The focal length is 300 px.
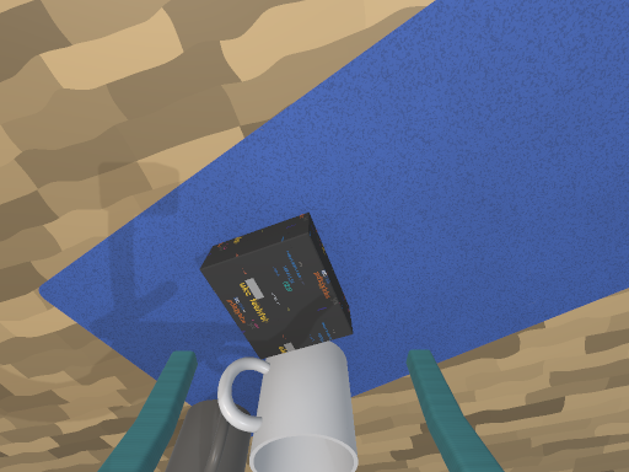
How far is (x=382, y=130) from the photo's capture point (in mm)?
188

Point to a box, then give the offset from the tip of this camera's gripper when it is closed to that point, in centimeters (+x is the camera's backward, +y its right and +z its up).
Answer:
[279, 287], offset (-7.6, -1.9, 1.7)

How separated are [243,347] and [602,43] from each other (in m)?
0.324

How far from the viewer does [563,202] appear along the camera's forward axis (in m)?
0.210

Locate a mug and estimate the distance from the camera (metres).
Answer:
(297,408), 0.212 metres

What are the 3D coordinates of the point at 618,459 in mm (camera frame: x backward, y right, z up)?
(-372, 373, -274)

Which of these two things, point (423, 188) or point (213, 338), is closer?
point (423, 188)

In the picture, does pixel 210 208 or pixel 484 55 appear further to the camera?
pixel 210 208

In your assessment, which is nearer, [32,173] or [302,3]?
[302,3]

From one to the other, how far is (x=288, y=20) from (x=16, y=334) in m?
0.341

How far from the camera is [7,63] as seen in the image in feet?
0.559

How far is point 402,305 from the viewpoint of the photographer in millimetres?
254

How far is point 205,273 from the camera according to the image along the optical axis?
199mm

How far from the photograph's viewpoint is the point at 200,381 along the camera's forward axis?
30.0cm

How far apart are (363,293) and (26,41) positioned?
26.3 centimetres

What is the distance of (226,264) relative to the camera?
0.643 ft

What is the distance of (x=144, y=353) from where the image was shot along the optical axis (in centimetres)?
28.1

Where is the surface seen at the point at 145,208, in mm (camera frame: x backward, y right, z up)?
(-212, -118, 19)

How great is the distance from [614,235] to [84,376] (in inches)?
18.64
